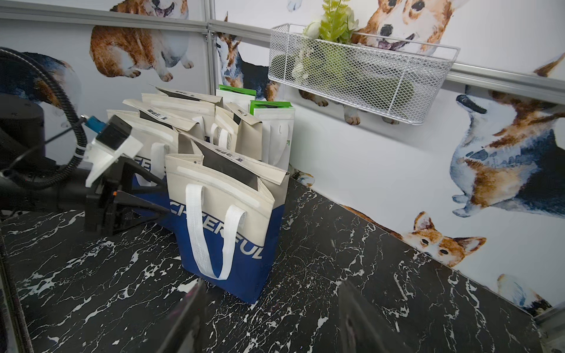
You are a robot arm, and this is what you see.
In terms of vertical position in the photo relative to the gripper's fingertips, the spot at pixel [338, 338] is further down.
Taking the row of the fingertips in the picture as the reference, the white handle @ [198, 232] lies above it.
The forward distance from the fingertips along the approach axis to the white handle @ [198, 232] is 17.6cm.
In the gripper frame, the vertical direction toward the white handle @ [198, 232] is down.
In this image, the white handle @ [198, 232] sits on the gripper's left.
